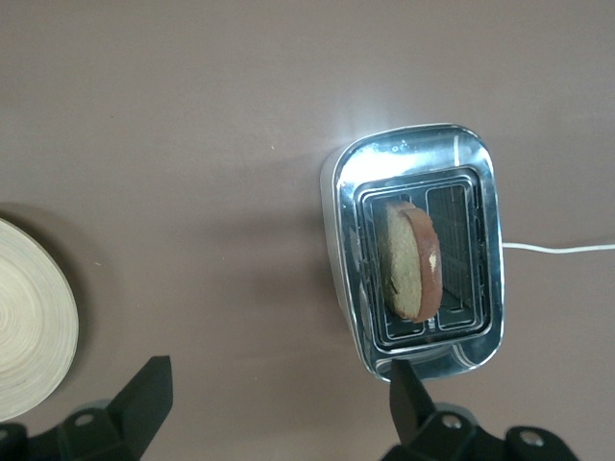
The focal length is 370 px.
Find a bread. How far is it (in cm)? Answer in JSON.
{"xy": [408, 245], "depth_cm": 31.2}
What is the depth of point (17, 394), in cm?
52.1
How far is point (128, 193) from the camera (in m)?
0.508
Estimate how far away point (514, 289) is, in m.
0.564
